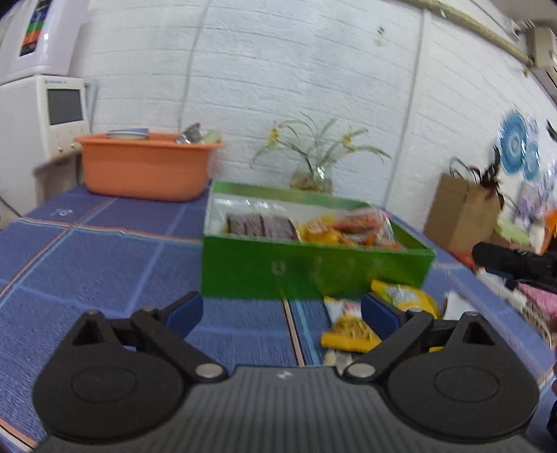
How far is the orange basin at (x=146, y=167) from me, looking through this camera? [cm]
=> Approx. 40.9 cm
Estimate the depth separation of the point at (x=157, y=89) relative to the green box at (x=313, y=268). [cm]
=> Approx. 31.1 cm
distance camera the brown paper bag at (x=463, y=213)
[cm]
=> Approx. 70.4 cm
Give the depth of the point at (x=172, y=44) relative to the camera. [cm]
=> Approx. 51.8 cm
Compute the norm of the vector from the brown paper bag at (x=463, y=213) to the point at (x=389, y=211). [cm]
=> Approx. 26.3 cm
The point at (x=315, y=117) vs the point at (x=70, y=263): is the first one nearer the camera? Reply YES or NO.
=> NO
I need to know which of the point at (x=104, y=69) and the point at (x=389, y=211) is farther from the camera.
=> The point at (x=389, y=211)
